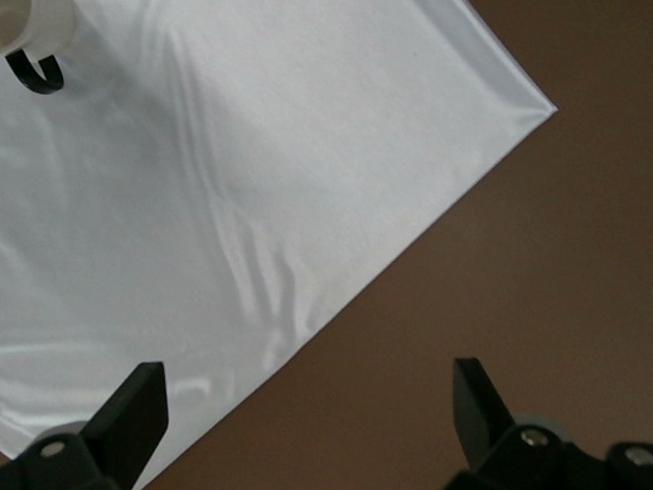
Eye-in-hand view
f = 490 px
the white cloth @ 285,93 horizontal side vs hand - left
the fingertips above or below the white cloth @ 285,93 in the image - below
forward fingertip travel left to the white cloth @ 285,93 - 14.2 inches
